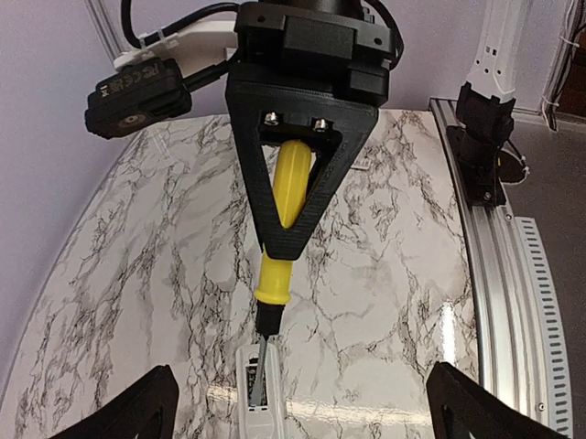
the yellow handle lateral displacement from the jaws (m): left by 0.003
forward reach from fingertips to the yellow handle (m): 0.076
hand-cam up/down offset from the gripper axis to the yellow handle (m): up by 0.056
